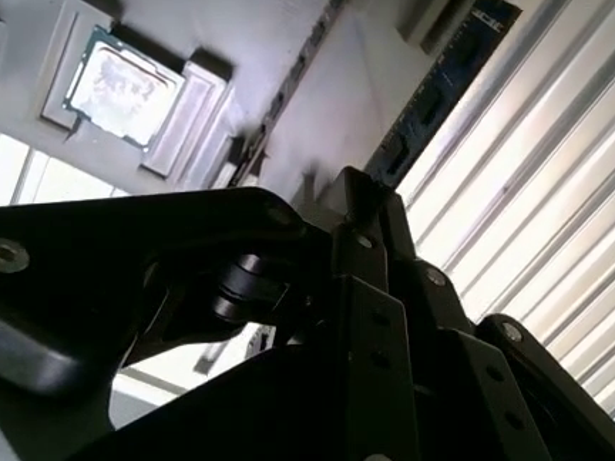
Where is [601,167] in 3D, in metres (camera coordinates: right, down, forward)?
(0.138, -0.030, 0.255)

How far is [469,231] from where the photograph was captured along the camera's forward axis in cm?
27.5

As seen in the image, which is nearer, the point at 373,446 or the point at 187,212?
the point at 373,446

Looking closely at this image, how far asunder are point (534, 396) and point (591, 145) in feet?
0.613

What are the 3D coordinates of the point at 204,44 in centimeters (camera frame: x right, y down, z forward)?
(-4.1, -7.4, 22.5)

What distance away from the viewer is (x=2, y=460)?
66 mm

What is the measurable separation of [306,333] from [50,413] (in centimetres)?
4.4

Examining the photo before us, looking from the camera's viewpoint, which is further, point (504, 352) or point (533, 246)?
point (533, 246)

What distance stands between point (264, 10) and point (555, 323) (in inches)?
8.78

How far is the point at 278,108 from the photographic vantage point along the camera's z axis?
0.237 m

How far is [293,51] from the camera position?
226 mm

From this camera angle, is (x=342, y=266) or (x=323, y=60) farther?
(x=323, y=60)

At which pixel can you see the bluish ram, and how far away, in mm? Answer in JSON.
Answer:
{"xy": [447, 78], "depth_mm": 135}

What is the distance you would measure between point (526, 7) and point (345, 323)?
18.9cm

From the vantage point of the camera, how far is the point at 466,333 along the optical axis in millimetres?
106

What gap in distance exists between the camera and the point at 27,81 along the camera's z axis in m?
0.235

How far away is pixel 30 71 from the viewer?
0.763 ft

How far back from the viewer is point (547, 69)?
0.763 feet
